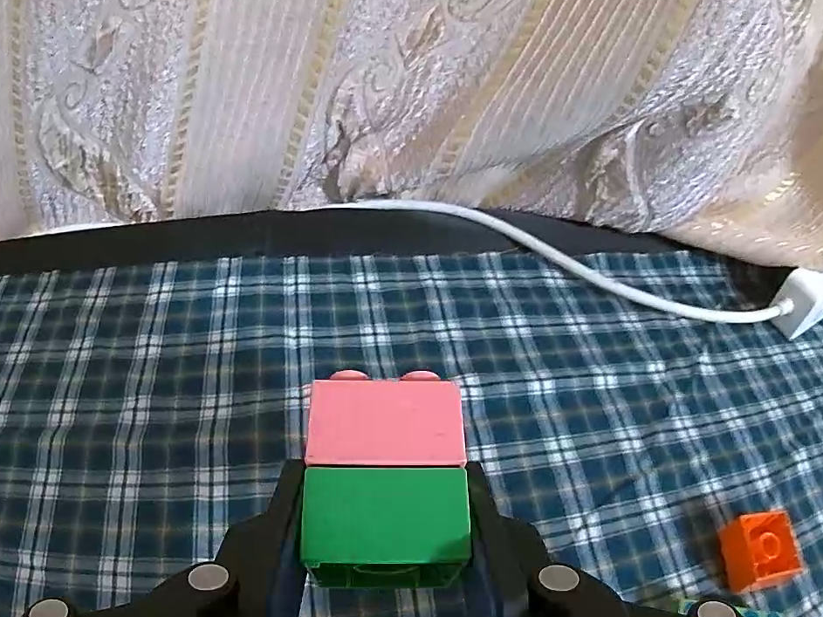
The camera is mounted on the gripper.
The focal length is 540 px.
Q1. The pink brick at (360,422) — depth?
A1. 4.2 inches

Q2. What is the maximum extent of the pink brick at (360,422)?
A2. 1.2 inches

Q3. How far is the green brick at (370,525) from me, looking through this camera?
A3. 3.7 inches

